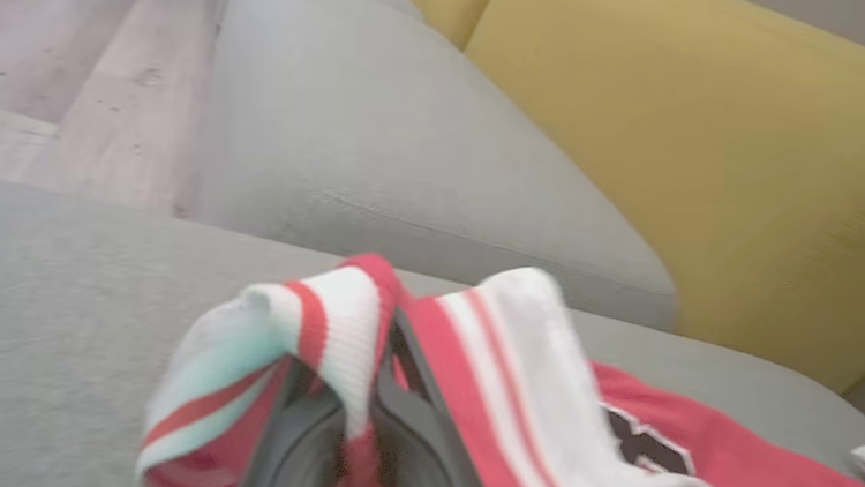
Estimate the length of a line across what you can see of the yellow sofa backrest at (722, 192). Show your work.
Real span ~ 42.8 cm
Edge pixels: (679, 303), (791, 19)
Span in pixels = sqrt((791 - 679)**2 + (303 - 19)**2) = 305 px
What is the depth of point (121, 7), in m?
1.681
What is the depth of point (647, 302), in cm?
66.7
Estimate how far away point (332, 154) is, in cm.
55.7
